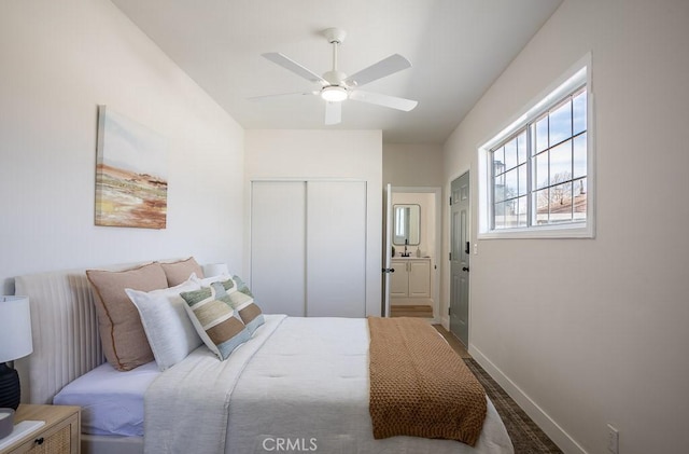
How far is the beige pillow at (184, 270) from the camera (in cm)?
236.3
